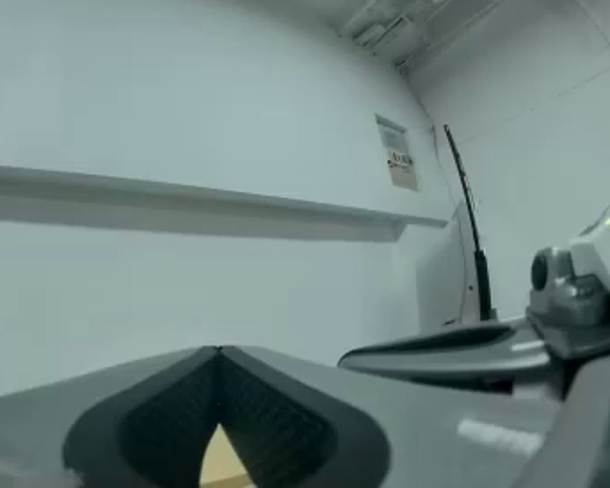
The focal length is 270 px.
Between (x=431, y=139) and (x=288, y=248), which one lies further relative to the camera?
(x=431, y=139)

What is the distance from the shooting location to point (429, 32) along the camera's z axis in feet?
6.64

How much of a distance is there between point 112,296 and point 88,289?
0.09 m

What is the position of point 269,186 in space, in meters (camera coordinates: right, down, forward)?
(-0.141, -0.241, 1.109)

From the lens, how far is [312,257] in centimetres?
139.9

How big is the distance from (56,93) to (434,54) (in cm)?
296.6

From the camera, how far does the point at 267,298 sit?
1.19 metres

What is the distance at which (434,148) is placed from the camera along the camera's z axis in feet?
7.87

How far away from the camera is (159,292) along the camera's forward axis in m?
0.88

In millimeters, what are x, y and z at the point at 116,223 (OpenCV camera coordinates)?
(-671, -60, 805)

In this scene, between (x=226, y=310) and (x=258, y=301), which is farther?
(x=258, y=301)

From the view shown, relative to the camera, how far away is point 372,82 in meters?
1.98

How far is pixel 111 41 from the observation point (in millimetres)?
715

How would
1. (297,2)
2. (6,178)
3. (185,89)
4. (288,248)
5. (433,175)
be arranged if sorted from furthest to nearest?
(433,175), (297,2), (288,248), (185,89), (6,178)

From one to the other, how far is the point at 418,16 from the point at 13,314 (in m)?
3.15

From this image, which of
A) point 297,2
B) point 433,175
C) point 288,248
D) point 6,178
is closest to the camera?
point 6,178

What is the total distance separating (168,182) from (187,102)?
0.38 m

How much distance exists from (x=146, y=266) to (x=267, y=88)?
103.6cm

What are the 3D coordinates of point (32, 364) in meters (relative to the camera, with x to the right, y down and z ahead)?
(-0.826, 0.447, 0.552)

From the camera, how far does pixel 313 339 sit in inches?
52.17

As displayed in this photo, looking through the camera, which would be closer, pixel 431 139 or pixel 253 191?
pixel 253 191

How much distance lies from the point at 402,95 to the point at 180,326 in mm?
2539

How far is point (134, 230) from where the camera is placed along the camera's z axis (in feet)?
2.78
